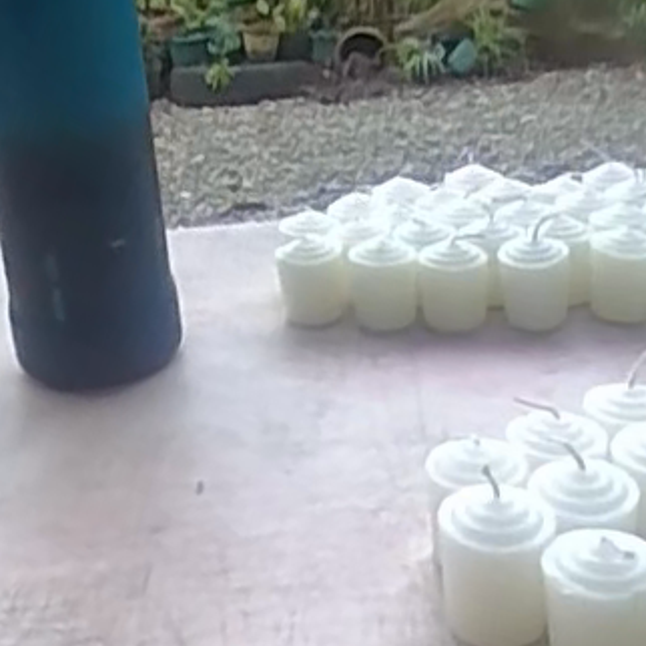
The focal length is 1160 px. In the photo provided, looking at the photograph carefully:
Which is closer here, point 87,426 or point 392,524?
point 392,524

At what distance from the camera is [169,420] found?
58.4 cm

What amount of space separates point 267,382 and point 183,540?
0.147m

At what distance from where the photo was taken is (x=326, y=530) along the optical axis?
482 millimetres

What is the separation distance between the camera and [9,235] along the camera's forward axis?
1.953 ft

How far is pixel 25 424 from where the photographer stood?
1.930 ft

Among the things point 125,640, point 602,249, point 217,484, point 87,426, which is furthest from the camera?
point 602,249

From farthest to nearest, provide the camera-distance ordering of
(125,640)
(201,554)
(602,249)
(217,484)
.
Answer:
(602,249), (217,484), (201,554), (125,640)

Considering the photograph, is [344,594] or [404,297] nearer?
[344,594]

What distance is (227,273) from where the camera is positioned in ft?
2.471

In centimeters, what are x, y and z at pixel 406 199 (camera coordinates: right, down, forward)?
(5.2, -7.8, 73.5)

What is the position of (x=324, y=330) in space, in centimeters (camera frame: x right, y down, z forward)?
(0.0, 0.4, 66.7)

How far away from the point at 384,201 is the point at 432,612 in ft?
1.154

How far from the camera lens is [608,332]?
640mm

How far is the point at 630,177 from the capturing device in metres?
0.731

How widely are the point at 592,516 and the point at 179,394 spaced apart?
0.257 m

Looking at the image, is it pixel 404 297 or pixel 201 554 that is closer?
pixel 201 554

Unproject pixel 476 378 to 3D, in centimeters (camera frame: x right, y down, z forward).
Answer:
(7.7, 2.7, 59.8)

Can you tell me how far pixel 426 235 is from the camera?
0.673 m

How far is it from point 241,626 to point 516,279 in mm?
293

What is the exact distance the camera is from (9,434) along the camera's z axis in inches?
22.81

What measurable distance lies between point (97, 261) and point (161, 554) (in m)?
0.177

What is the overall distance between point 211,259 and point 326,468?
28.3 centimetres
